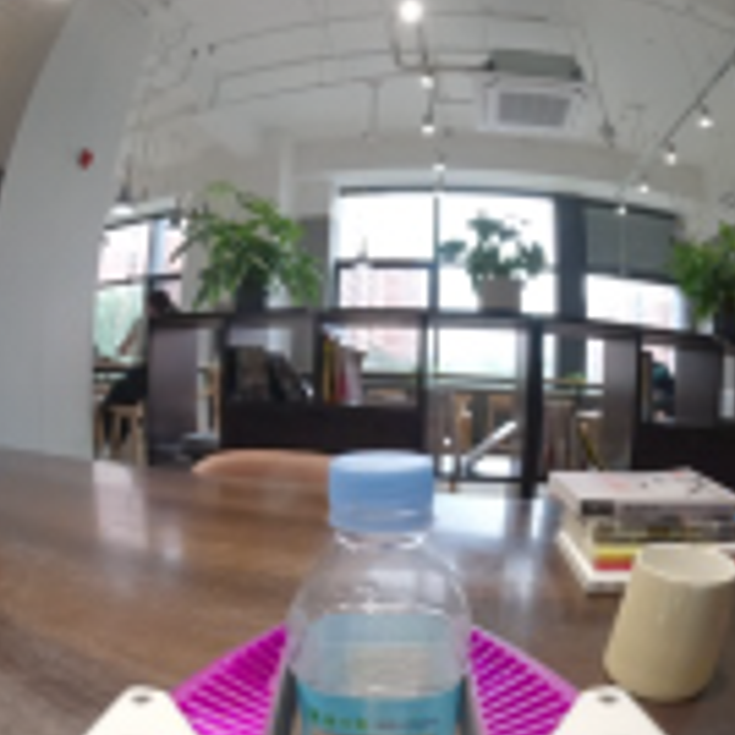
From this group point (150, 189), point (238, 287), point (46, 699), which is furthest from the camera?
point (150, 189)

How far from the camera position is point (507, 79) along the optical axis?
2886mm

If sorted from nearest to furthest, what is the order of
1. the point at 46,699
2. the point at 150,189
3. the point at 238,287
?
the point at 46,699
the point at 238,287
the point at 150,189

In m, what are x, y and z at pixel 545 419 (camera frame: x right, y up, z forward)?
(0.617, -0.167, 1.576)

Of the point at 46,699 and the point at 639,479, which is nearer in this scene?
the point at 46,699

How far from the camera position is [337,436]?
1651 mm

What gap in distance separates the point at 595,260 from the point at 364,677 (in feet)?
21.846

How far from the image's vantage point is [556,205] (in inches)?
232.90

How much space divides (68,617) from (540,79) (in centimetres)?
368.3

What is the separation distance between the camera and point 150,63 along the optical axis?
3.594 meters

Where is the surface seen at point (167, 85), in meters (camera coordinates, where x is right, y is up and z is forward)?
(-2.066, 3.076, 4.065)

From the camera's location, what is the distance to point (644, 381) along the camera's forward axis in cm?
145.9

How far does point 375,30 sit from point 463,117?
205.8 cm

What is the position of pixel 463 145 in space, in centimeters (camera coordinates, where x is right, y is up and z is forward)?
(121.4, 291.9, 566.6)

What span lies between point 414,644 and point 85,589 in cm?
39.7

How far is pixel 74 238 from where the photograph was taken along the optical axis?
2.553 metres

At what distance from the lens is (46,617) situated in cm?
29.4

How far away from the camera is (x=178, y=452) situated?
6.063 feet

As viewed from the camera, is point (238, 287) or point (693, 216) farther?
point (693, 216)

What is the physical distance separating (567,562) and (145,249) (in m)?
7.175

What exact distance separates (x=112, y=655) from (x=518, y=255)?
181.7 cm

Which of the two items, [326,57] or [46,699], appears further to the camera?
[326,57]

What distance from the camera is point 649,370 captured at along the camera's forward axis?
4.832 ft
